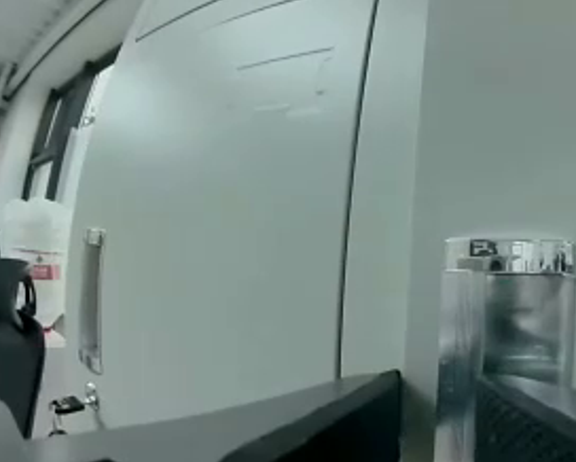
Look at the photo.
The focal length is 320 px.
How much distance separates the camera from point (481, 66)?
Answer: Point (481, 66) sits 10.8 cm from the camera.
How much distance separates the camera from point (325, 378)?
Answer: Point (325, 378) sits 13.4 cm from the camera.
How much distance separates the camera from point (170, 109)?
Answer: Point (170, 109) sits 23.4 cm from the camera.
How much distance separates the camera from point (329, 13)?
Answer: Point (329, 13) sits 16.4 cm from the camera.
